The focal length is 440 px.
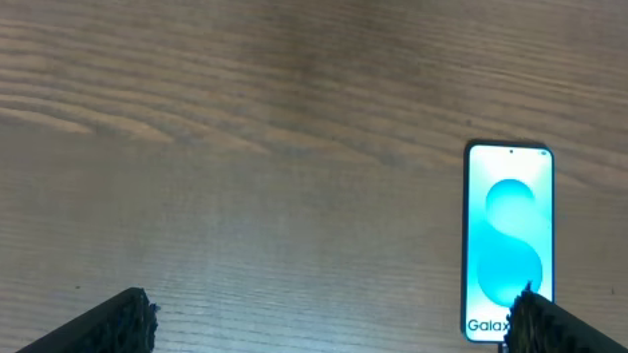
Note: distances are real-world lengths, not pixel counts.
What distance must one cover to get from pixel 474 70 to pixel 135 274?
0.31 meters

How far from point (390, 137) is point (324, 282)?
0.413ft

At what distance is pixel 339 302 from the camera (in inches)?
13.26

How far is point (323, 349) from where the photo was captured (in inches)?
13.13

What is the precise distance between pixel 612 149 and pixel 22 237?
477mm

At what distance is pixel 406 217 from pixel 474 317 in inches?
3.70

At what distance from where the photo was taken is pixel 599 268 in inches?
13.97

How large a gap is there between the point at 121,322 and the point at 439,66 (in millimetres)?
329

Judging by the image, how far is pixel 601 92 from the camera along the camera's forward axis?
36.7cm

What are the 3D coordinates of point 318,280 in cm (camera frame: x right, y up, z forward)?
(0.4, -7.9, 33.7)

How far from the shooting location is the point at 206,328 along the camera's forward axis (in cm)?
32.8

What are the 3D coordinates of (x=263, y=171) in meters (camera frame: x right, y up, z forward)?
(-0.039, 0.004, 0.339)

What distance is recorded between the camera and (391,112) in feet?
1.15

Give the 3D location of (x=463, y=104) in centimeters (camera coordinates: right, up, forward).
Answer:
(12.5, 6.0, 35.6)

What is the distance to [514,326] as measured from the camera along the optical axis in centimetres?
9.3

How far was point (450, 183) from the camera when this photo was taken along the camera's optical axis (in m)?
0.35

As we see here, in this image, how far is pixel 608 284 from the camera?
354mm

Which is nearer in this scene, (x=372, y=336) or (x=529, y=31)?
(x=372, y=336)

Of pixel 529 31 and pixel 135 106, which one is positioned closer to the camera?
pixel 135 106

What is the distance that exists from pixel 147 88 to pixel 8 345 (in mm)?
206
